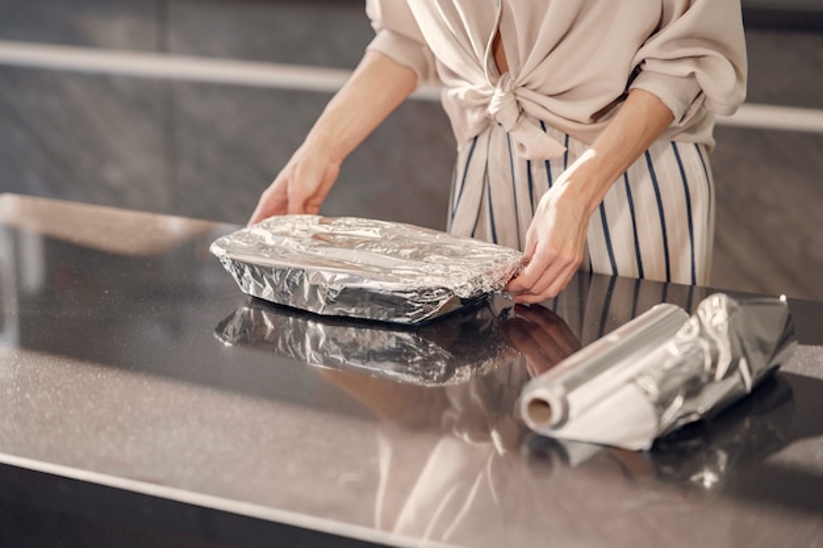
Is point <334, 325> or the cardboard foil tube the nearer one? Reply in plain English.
the cardboard foil tube
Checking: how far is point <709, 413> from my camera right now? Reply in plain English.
5.6 ft from the camera.
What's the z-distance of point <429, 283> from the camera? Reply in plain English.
Somewhere near 6.2 ft.
